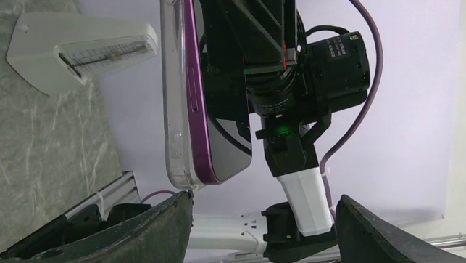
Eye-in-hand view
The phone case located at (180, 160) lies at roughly 134 millimeters from the camera.
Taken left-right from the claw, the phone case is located 35 millimeters to the left.
